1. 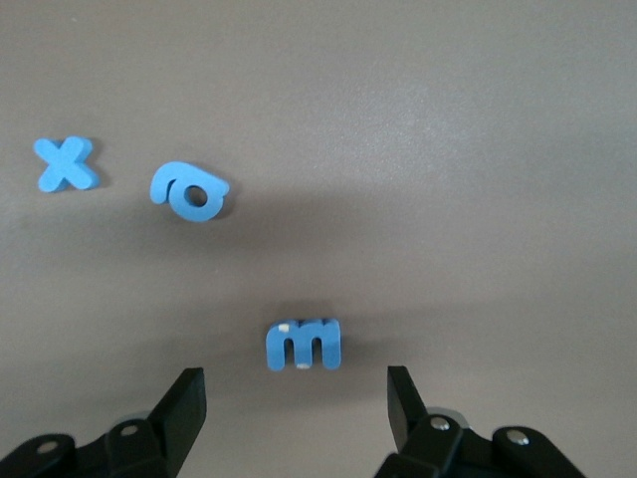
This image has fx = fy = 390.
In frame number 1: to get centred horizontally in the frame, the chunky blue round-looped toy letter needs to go right.
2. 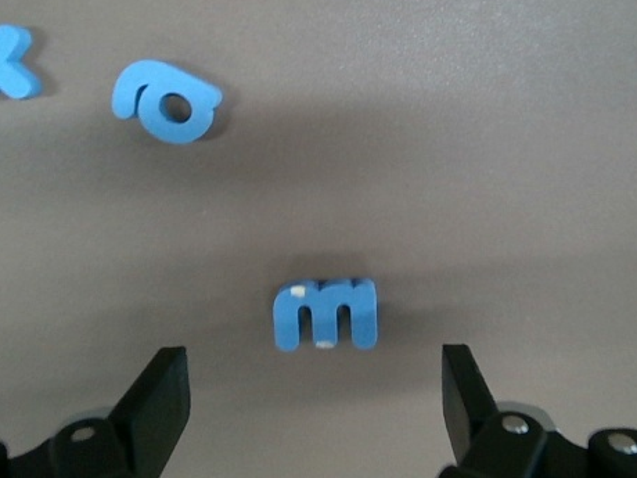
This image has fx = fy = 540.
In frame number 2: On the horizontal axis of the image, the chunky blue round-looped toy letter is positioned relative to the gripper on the left.
